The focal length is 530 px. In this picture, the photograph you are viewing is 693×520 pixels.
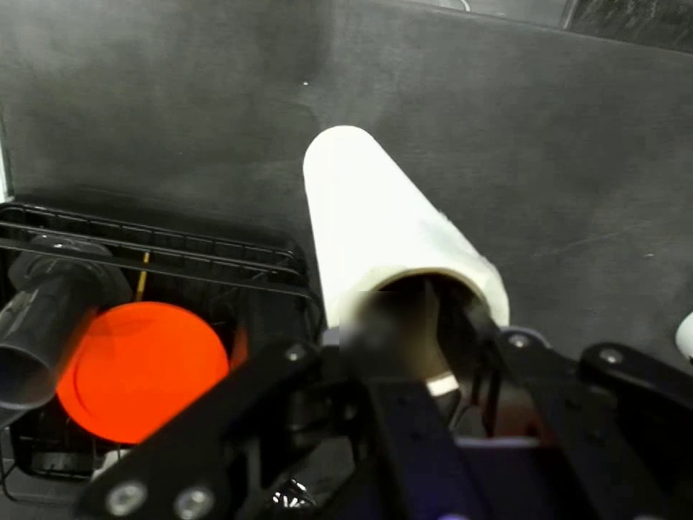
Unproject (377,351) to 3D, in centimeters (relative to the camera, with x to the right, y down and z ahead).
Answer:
(0.7, 2.1, 12.3)

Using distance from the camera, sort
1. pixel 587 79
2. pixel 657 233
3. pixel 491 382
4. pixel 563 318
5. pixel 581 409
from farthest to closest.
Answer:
pixel 563 318 → pixel 657 233 → pixel 587 79 → pixel 491 382 → pixel 581 409

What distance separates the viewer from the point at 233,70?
16.97 inches

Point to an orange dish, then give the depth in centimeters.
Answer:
(149, 368), 50.3 centimeters

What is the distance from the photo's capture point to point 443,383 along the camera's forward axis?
6.71 inches

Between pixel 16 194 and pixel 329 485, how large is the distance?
0.53 meters

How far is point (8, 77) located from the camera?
42.7 cm

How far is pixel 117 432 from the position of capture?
534 millimetres

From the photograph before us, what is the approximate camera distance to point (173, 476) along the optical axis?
0.271ft

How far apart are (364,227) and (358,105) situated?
0.991 feet

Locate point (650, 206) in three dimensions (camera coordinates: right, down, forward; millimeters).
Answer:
(289, -51, 519)

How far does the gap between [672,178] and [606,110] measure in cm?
10.2

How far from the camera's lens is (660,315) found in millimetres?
591

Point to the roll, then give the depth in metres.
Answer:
(365, 202), 0.189 metres

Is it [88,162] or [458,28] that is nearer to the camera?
[458,28]

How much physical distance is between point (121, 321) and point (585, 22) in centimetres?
46.8

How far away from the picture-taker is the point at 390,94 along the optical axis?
0.45 meters

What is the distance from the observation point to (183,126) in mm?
453

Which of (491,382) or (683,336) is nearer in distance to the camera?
(491,382)
